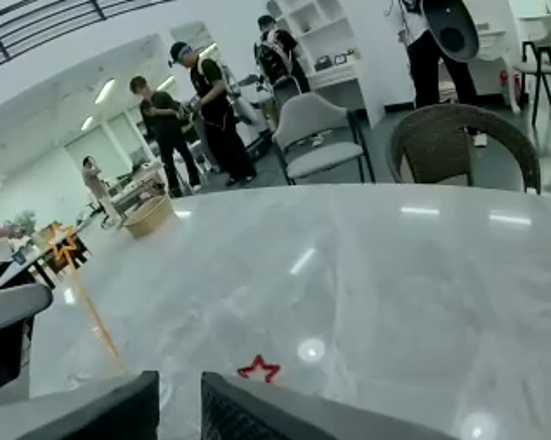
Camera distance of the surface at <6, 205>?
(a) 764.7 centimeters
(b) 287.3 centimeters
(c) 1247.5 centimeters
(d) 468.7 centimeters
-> b
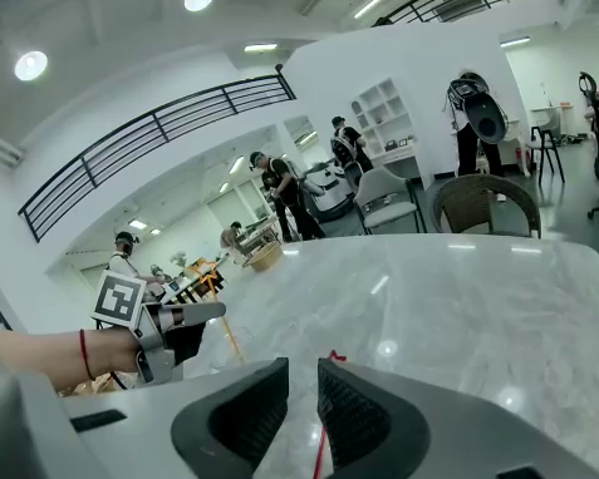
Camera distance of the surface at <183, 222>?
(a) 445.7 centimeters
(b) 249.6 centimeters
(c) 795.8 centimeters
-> a
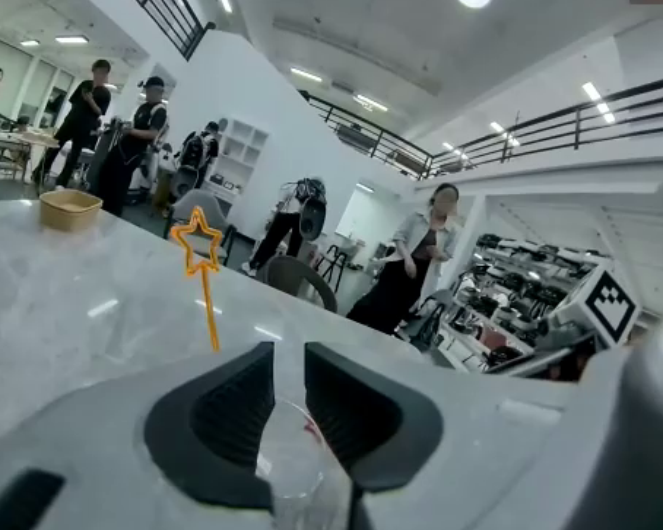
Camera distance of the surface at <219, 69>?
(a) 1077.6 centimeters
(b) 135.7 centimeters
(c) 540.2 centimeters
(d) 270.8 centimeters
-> d
